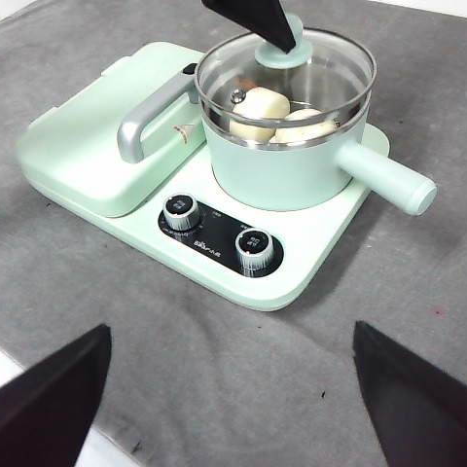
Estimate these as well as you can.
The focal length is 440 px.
> Relative to the camera, where is the handle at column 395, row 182? Axes are x right, y down, z forward; units are centimetres.
(13.0, -4.0, 35.0)
